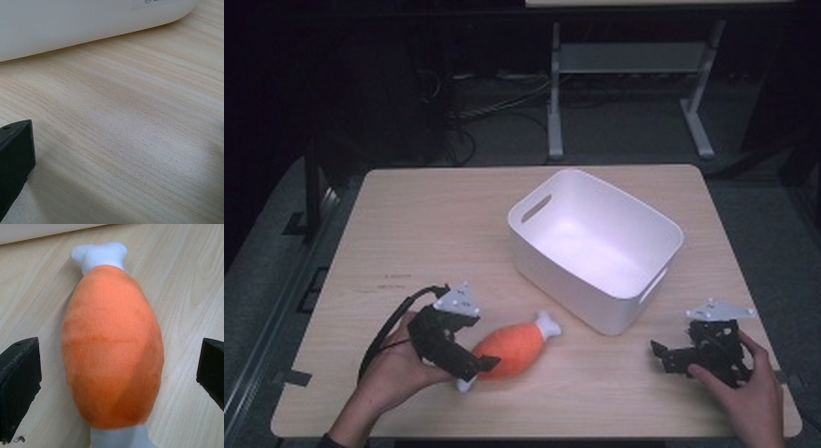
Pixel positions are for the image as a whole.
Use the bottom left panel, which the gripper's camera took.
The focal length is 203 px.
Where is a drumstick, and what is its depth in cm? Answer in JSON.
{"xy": [112, 345], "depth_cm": 13.1}
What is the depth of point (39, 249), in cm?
21.5
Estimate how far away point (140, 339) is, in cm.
13.5
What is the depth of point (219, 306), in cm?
21.0
